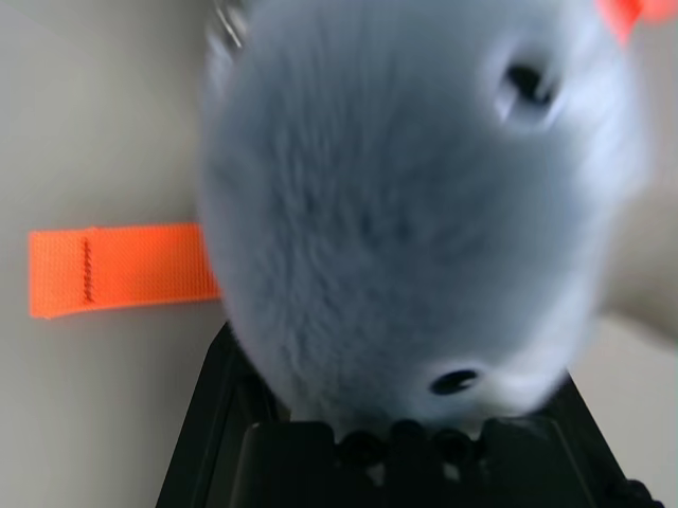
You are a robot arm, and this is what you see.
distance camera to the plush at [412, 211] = 7.3 cm
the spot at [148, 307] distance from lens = 13.3 cm
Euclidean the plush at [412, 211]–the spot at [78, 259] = 11.2 cm
